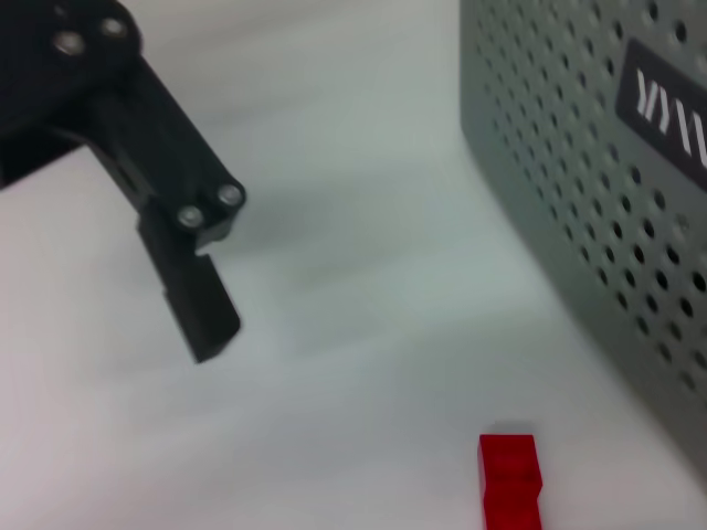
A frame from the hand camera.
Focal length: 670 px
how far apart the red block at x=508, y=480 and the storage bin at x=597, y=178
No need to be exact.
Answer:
4 inches
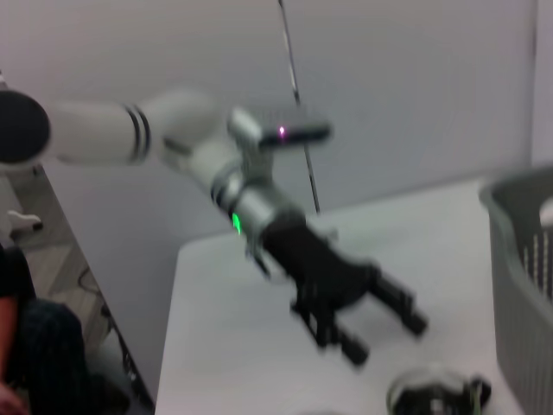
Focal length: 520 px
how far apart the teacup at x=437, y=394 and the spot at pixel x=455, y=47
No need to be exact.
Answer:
20 inches
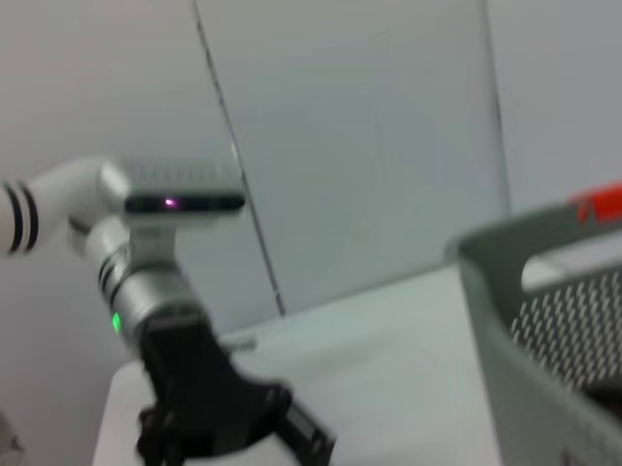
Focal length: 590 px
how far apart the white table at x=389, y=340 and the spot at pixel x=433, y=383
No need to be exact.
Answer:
4 inches
